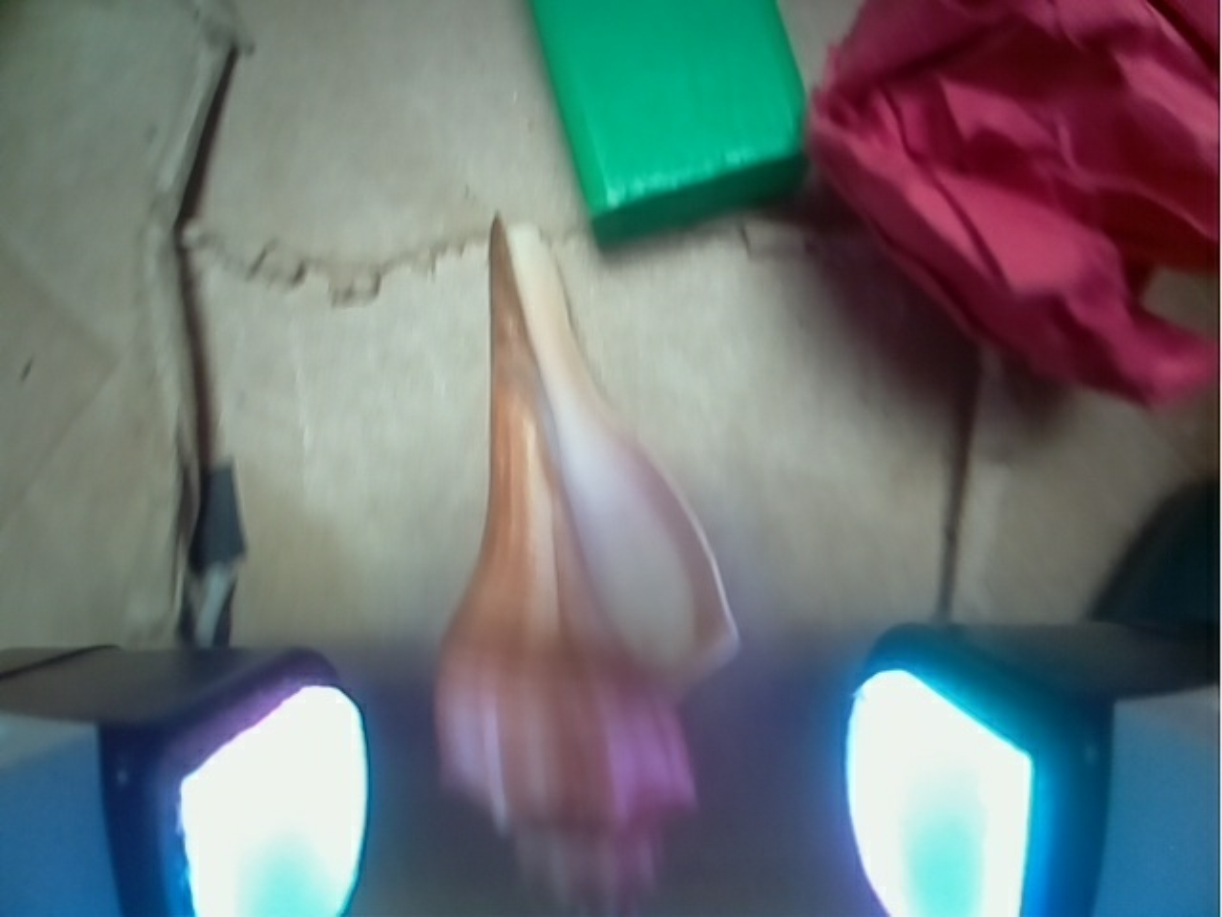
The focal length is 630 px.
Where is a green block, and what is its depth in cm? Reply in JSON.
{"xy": [669, 94], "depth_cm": 7.5}
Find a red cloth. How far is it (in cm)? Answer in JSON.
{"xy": [1033, 172], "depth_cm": 5.4}
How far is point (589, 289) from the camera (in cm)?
8.6
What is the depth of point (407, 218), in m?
0.09
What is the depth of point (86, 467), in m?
0.09
